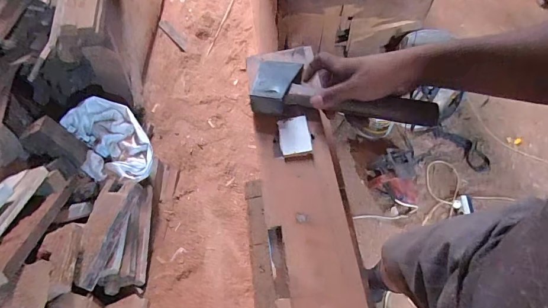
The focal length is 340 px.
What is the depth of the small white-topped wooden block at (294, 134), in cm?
48.6
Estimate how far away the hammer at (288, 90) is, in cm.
50.1
